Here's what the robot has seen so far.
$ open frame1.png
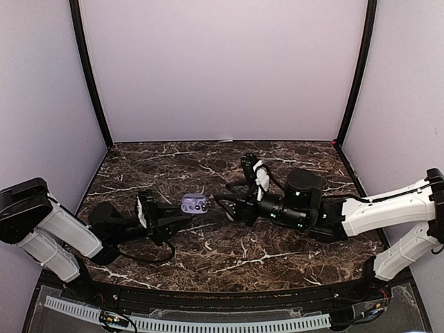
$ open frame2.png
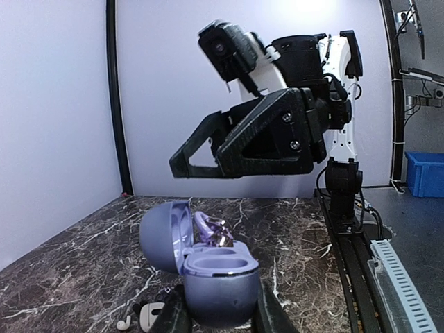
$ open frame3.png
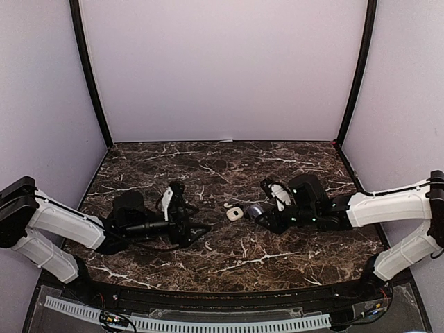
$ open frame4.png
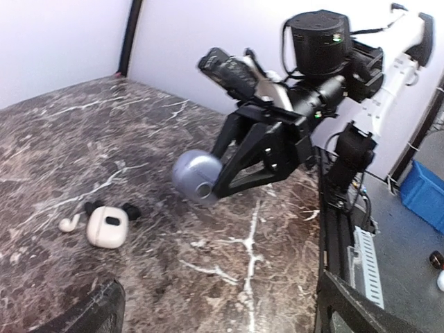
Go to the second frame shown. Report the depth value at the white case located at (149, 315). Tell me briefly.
About 27.5 cm.

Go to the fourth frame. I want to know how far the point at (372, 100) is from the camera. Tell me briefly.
39.3 cm or so.

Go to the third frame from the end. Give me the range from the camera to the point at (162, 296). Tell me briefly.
The depth is 34.4 cm.

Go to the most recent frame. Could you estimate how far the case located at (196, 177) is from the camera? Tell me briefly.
Somewhere near 22.6 cm.

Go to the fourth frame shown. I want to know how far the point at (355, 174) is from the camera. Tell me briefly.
Roughly 45.2 cm from the viewpoint.

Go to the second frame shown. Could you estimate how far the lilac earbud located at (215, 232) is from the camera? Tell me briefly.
Its depth is about 11.2 cm.

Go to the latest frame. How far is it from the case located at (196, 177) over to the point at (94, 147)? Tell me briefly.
Around 25.0 cm, point to point.

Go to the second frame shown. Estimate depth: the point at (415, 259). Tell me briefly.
31.1 cm from the camera.

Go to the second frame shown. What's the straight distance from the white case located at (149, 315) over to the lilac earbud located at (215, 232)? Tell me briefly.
Roughly 25.5 cm in a straight line.

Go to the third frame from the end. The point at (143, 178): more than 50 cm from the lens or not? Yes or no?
Yes.

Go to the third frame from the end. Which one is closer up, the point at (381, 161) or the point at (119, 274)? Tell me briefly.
The nearer one is the point at (119, 274).

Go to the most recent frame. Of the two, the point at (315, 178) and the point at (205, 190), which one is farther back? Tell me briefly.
It would be the point at (315, 178).

